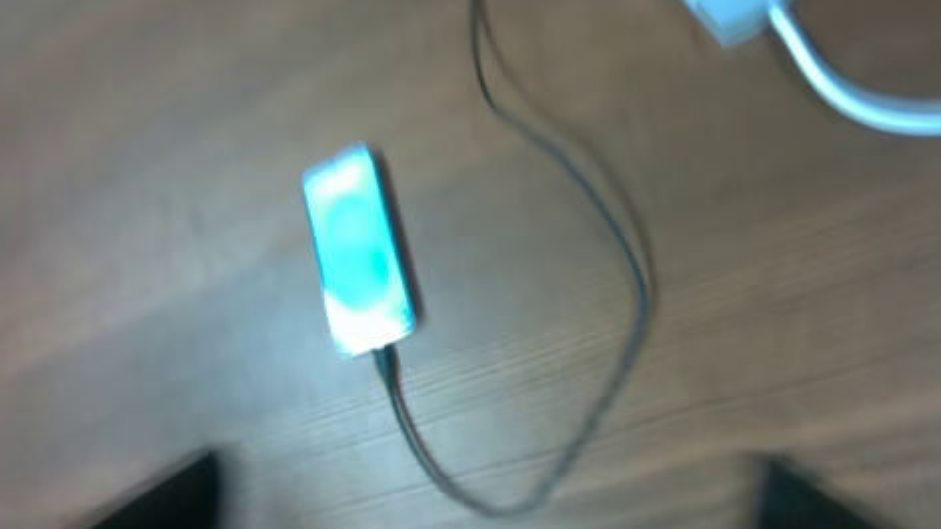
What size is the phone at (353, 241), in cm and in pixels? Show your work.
Physical size ≈ 15.5 cm
Edges: (334, 158), (379, 348)
Apparent size = √((379 − 334)² + (348 − 158)²) = 195 px
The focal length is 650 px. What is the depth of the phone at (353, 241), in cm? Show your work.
Distance = focal length × physical size ÷ apparent size = 650 × 15.5 ÷ 195 = 51.7 cm
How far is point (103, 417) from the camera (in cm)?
57.1
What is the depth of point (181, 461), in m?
0.524
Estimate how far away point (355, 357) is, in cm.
48.0
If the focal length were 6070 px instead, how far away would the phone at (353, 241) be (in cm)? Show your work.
Distance = focal length × physical size ÷ apparent size = 6070 × 15.5 ÷ 195 = 482.5 cm
